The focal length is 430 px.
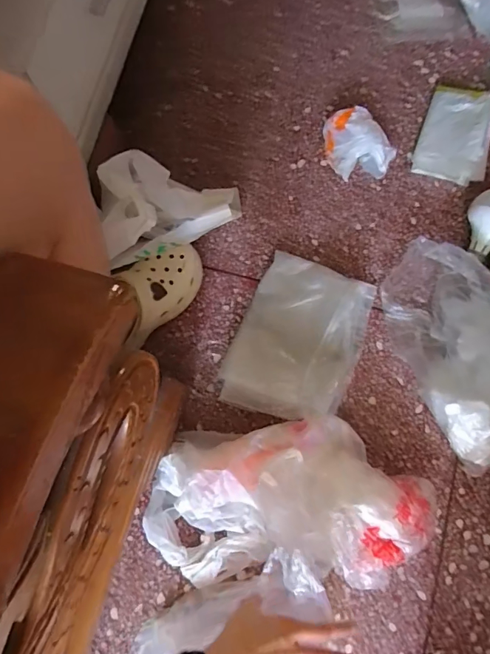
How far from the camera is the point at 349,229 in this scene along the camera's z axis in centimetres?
80.6

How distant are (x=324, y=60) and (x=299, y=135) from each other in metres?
0.18

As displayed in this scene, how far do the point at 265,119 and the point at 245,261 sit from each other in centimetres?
30.3

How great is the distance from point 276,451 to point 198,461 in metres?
0.13

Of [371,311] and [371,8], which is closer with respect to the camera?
[371,311]

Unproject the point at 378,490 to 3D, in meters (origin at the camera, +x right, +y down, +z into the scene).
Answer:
(0.194, 0.236, 0.619)

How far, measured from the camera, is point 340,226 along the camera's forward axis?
80.9cm

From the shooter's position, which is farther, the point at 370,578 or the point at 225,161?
the point at 225,161

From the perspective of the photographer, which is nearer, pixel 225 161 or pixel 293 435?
pixel 293 435

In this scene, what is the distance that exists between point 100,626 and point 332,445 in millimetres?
476

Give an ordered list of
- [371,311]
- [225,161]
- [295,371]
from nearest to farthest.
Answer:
[295,371] → [371,311] → [225,161]

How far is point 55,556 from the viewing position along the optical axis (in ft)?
1.29

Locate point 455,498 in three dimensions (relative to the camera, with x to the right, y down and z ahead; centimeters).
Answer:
(34.3, 27.9, 69.6)

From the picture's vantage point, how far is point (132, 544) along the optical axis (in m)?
0.71

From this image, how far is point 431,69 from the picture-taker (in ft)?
2.88

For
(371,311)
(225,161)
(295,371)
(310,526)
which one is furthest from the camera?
(225,161)

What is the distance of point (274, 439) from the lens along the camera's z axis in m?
0.64

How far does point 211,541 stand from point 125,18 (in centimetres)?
83.7

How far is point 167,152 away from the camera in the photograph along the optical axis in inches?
33.22

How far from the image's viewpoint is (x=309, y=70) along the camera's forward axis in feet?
2.90

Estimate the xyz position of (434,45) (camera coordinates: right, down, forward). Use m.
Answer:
(0.391, -0.578, 0.886)

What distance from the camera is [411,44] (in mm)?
892

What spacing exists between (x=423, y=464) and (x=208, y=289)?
47.5cm
